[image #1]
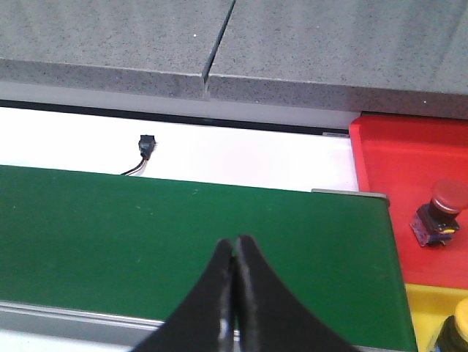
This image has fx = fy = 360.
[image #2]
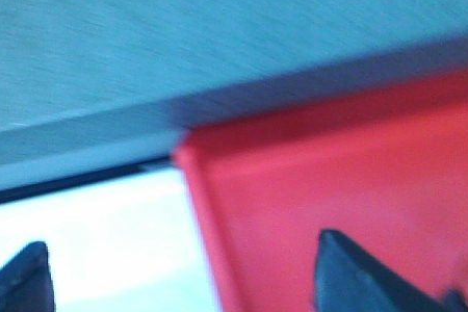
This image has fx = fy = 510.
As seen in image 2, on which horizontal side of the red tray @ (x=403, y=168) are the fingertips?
Left.
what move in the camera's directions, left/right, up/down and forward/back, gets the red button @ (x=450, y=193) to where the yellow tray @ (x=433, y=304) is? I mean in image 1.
Left 2.6 cm, down 10.5 cm, back 1.5 cm.
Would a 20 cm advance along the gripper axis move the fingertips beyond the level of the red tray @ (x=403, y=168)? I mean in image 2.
Nope.
